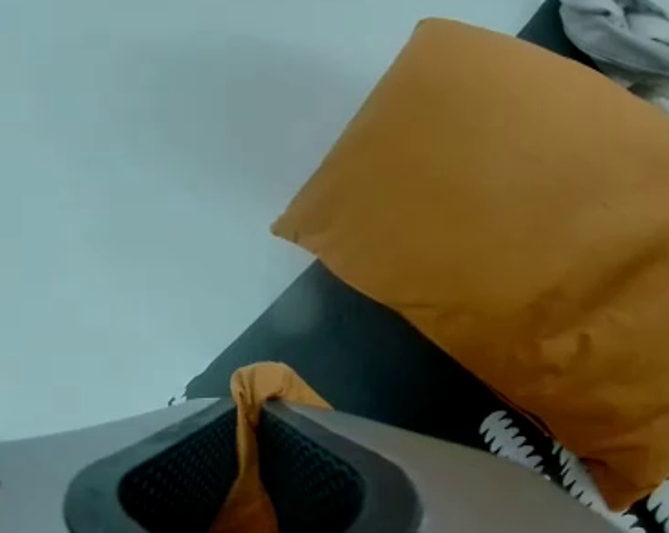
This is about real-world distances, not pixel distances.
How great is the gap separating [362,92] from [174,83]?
27.5cm

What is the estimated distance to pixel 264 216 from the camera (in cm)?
40.0

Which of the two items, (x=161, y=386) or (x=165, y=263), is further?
(x=161, y=386)

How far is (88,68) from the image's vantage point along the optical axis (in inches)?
9.60

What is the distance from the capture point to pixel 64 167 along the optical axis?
0.910 feet

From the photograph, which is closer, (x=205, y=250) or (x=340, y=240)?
(x=340, y=240)

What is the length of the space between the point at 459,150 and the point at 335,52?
246mm

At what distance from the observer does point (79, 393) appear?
0.406 m

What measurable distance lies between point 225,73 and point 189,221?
0.225 metres

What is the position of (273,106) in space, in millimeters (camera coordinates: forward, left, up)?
(353, 77, 228)

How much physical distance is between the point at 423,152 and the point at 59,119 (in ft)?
1.665

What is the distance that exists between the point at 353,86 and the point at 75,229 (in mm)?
494

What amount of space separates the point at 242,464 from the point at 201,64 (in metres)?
0.445

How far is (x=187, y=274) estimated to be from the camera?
0.394 meters

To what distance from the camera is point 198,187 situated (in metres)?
0.357

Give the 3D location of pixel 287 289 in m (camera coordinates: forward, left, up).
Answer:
(0.434, 0.073, -0.037)

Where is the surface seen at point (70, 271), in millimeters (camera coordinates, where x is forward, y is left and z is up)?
(328, 439, -10)

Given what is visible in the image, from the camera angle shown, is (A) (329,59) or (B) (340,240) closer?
(B) (340,240)

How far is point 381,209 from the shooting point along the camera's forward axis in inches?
10.98

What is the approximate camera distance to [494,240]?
0.793ft

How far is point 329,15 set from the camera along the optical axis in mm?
330
